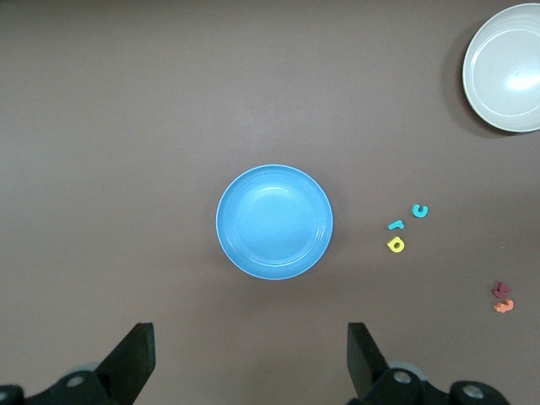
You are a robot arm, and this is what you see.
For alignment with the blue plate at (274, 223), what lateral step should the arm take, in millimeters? 13 millimeters to the right
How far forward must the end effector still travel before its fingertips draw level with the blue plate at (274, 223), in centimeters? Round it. around 41 centimeters
